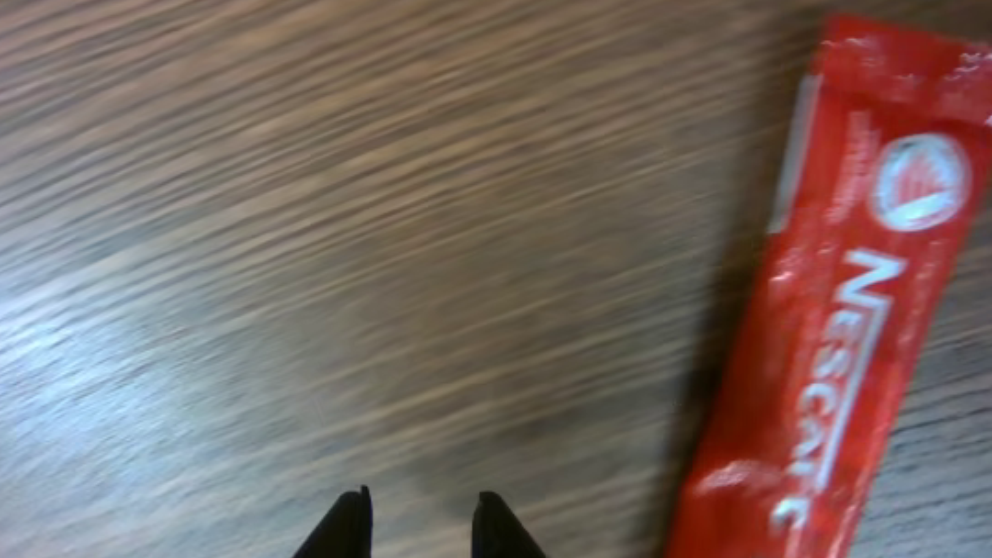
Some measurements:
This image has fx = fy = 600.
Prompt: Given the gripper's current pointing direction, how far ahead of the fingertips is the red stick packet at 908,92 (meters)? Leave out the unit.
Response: 0.032

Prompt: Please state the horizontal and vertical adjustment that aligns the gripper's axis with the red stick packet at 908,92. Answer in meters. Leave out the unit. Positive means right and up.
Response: 0.081, 0.062

